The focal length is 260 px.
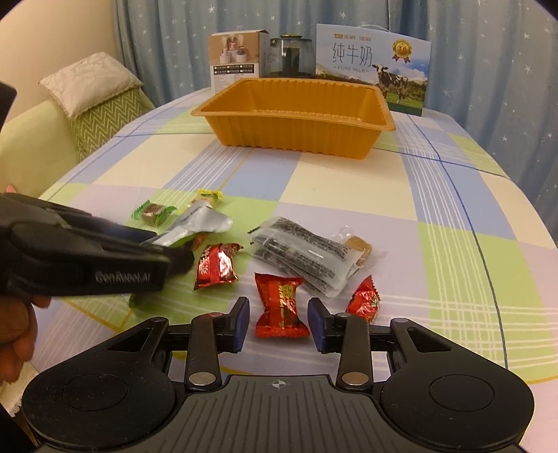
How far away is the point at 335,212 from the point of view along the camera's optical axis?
0.255m

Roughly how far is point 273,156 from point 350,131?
10.9 cm

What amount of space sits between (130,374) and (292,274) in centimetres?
14.7

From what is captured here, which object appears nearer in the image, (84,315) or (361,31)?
(84,315)

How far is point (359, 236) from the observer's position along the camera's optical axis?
0.755ft

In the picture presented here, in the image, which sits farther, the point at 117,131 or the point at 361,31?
the point at 117,131

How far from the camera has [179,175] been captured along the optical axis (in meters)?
0.317

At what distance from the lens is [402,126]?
17.86 inches

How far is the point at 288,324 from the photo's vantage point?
14.5cm

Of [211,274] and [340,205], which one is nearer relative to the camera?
[211,274]

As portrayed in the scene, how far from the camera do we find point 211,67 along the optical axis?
1.835 feet

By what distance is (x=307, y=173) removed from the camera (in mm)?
308

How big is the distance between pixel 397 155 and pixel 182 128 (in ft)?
1.262

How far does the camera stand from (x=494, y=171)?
13.21 inches

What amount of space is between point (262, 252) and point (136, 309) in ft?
0.362

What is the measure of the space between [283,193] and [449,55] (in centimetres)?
74.3

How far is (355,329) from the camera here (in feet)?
0.275

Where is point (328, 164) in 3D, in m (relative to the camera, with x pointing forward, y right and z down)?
(0.325, 0.065, -0.099)

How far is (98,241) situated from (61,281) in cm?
3.5

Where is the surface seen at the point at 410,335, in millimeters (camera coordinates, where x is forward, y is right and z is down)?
(79, 46, 33)

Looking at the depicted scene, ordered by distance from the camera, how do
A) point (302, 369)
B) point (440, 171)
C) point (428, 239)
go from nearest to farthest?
point (302, 369)
point (428, 239)
point (440, 171)

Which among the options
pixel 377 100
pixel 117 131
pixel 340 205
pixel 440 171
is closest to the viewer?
pixel 340 205

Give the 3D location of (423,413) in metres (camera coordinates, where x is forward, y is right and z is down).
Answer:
(0.041, 0.031, 0.037)
